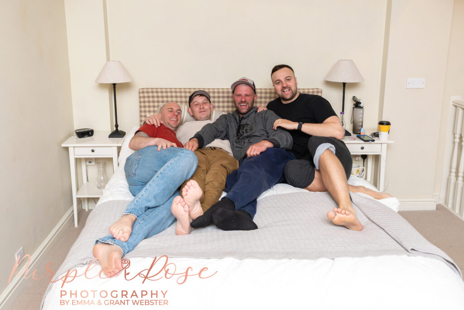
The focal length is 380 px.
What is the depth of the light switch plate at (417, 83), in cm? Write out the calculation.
Edge pixels: (406, 83), (425, 83)
Real size ≈ 15.4 cm
Size in pixels = 425 − 406 = 19 px
Distance from the camera = focal length × real size / size in pixels = 380 × 15.4 / 19 = 308.0 cm
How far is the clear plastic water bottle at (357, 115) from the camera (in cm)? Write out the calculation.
Edge pixels: (358, 98), (356, 134)
Real size ≈ 30.0 cm
Size in pixels = √((358 − 356)² + (134 − 98)²) = 36 px
Distance from the camera = focal length × real size / size in pixels = 380 × 30.0 / 36 = 316.7 cm
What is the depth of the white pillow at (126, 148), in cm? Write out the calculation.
Edge pixels: (134, 126), (122, 166)
Real size ≈ 29.2 cm
Size in pixels = √((134 − 122)² + (166 − 126)²) = 42 px
Distance from the camera = focal length × real size / size in pixels = 380 × 29.2 / 42 = 264.2 cm
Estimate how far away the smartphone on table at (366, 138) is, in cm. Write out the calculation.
Edge pixels: (356, 135), (374, 141)
Real size ≈ 15.2 cm
Size in pixels = √((374 − 356)² + (141 − 135)²) = 19 px
Distance from the camera = focal length × real size / size in pixels = 380 × 15.2 / 19 = 304.0 cm
